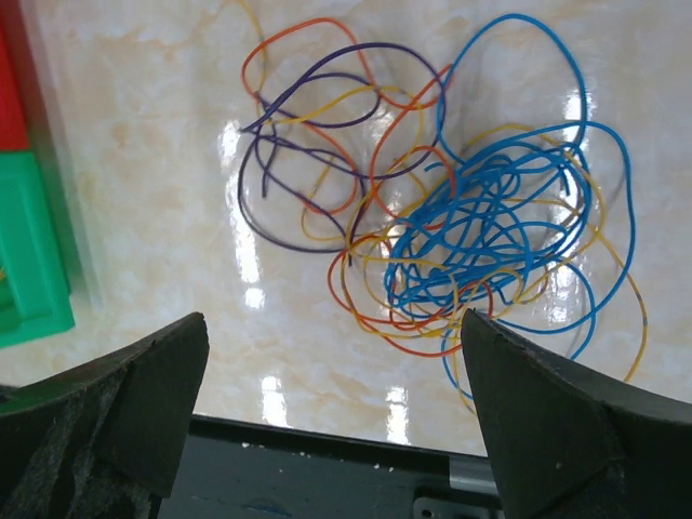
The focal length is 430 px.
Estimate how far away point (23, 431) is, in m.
0.061
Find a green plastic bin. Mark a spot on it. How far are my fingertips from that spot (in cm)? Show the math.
Where the fingertips would meet: pixel (335, 320), depth ≈ 14.9 cm
Green plastic bin: pixel (35, 294), depth ≈ 27.0 cm
Ahead = object depth - fingertip depth = 27.0 - 14.9 = 12.1 cm
Right of the fingertips ≈ -19.7 cm
Down from the fingertips ≈ 0.0 cm
Distance = √(ahead² + right² + down²) = √(12.1² + (-19.7)² + 0.0²) = 23.1 cm
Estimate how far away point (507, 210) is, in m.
0.207
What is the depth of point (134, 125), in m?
0.253
